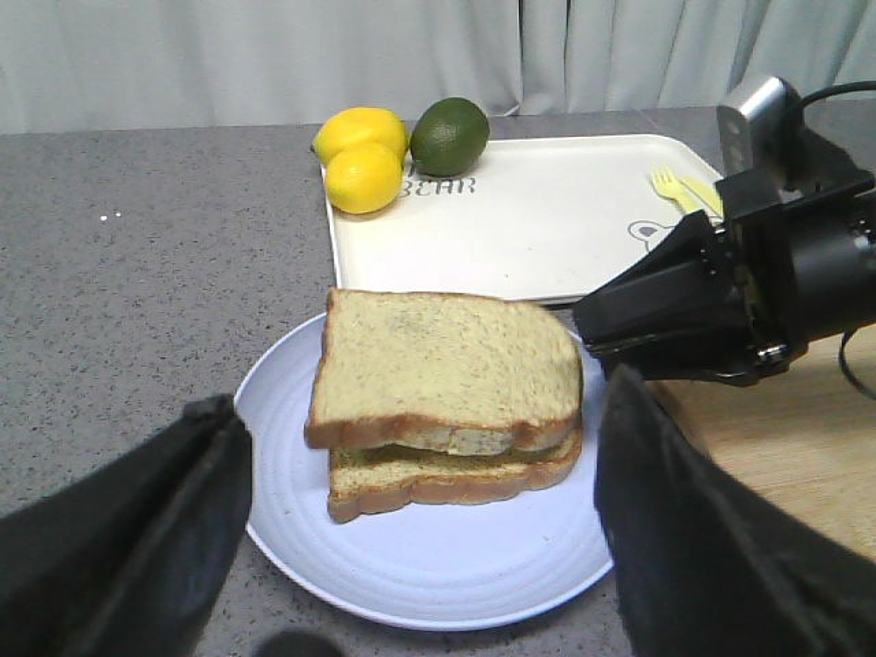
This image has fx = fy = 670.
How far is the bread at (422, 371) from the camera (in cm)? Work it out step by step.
Real size ≈ 13.9 cm
Endpoints: (319, 366), (582, 381)
Size in the image = sqrt((582 - 319)^2 + (381 - 366)^2) = 263 px
Distance = focal length * real size / size in the image = 670 * 13.9 / 263 = 35.4 cm
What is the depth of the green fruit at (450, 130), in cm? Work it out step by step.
Real size ≈ 7.1 cm
Endpoints: (450, 97), (450, 175)
Size in the image = 175 - 97 = 78 px
Distance = focal length * real size / size in the image = 670 * 7.1 / 78 = 61.0 cm
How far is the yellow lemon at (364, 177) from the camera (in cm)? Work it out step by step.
Real size ≈ 6.5 cm
Endpoints: (326, 185), (401, 170)
Size in the image = sqrt((401 - 326)^2 + (185 - 170)^2) = 76 px
Distance = focal length * real size / size in the image = 670 * 6.5 / 76 = 57.3 cm
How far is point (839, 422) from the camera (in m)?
0.39
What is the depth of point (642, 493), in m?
0.10
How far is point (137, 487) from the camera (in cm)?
7.8
